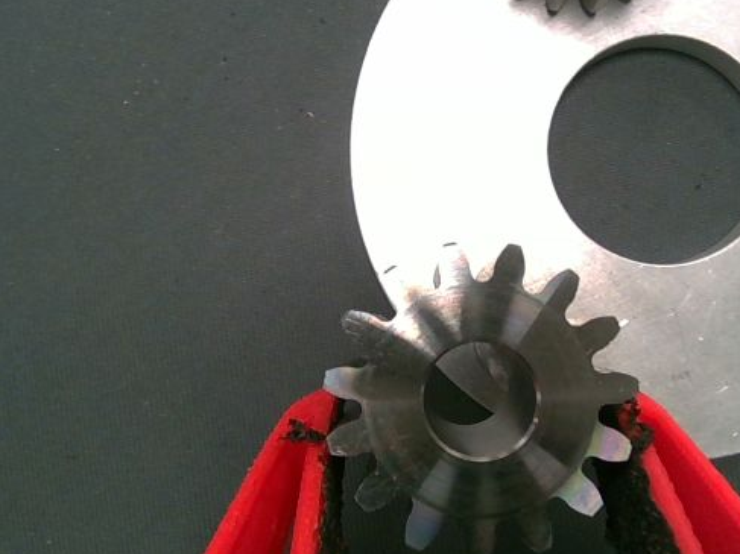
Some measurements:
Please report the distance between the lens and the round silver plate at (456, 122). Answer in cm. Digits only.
13.1

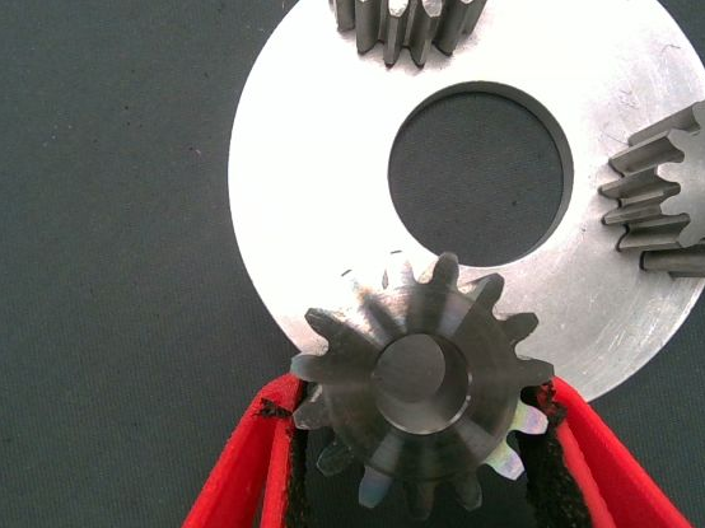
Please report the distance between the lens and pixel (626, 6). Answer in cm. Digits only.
13.4

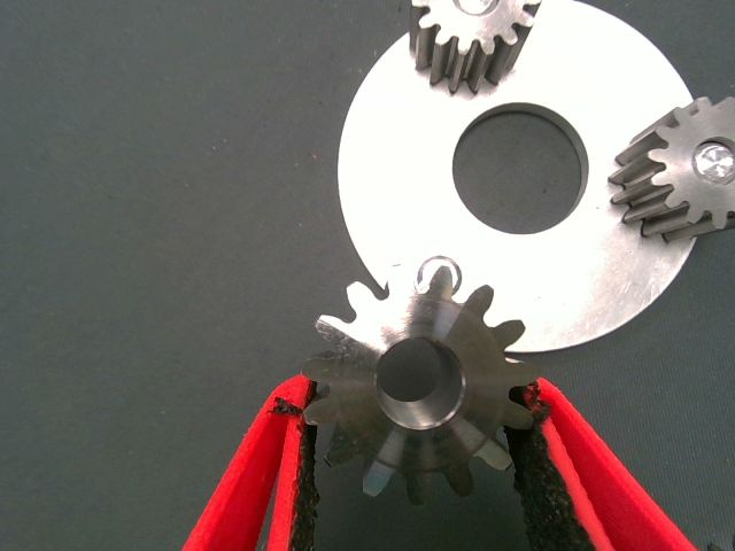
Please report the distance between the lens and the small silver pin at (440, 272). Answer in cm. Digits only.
8.2

